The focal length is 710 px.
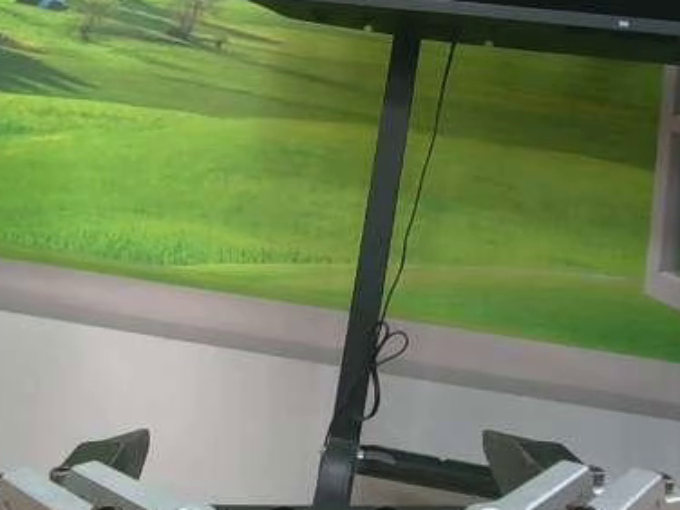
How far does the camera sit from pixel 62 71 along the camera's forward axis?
1.183m

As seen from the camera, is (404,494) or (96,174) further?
(96,174)

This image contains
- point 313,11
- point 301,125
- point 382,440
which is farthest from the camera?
point 301,125

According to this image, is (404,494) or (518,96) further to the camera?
(518,96)

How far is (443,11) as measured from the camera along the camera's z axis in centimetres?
92.4

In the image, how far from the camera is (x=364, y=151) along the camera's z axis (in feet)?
3.775

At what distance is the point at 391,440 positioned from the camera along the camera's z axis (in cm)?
106.7

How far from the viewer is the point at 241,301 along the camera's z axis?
110.8cm

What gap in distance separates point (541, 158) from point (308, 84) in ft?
1.278

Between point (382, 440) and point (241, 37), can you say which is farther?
point (241, 37)

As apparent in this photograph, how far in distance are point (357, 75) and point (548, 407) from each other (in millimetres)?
601

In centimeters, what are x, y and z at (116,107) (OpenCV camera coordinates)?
(-37.4, -24.7, 117.0)

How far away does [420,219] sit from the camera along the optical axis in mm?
1129

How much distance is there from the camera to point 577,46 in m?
0.960

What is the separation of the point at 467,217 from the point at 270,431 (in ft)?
1.474

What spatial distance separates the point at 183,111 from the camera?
1.167 m

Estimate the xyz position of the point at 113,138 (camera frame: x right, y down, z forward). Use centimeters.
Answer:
(-37.7, -19.4, 116.0)

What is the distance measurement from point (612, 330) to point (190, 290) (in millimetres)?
646

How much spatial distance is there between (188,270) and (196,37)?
39.8 centimetres

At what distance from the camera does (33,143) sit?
1.160 metres

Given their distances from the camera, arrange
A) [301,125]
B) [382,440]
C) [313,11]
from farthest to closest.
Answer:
[301,125]
[382,440]
[313,11]

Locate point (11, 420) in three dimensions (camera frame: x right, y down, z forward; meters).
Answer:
(-0.520, 0.263, 1.076)

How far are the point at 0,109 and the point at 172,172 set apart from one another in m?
0.325
